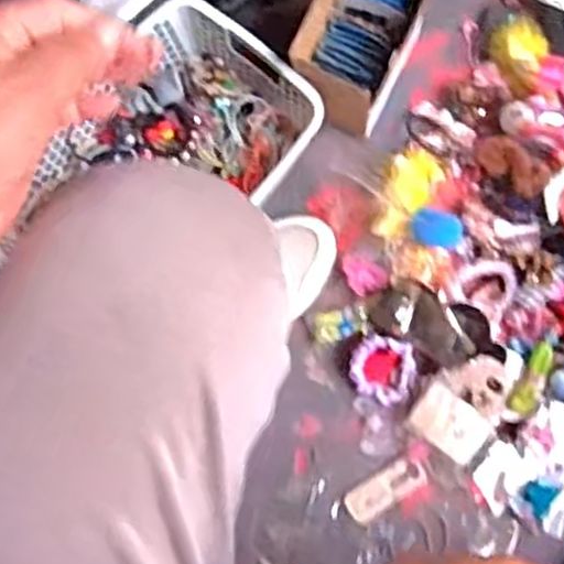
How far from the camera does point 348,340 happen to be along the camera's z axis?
784 millimetres

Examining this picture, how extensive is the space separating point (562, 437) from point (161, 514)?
0.492 metres

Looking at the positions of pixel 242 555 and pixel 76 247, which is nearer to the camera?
pixel 76 247

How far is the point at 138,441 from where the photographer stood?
0.341 metres

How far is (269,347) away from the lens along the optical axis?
385mm

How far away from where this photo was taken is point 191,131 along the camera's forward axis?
0.780 metres

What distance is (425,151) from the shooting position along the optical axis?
80.1 centimetres

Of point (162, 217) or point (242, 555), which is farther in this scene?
point (242, 555)

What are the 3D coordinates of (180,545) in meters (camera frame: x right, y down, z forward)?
(-0.042, 0.112, 0.369)

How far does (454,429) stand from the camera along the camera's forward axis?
0.740 m

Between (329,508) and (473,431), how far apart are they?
14.9cm

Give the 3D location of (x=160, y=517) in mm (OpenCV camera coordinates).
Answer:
(-50, 97, 361)

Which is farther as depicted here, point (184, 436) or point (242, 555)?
point (242, 555)

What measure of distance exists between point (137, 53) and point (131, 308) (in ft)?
1.694

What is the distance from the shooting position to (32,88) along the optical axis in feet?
1.062

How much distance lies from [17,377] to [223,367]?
3.11 inches

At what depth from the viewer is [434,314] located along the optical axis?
751mm

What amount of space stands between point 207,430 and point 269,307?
5.8cm

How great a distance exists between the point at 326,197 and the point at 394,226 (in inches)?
3.05

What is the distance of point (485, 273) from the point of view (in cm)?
76.5

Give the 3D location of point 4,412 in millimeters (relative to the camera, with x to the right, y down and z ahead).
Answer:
(-105, 49, 332)
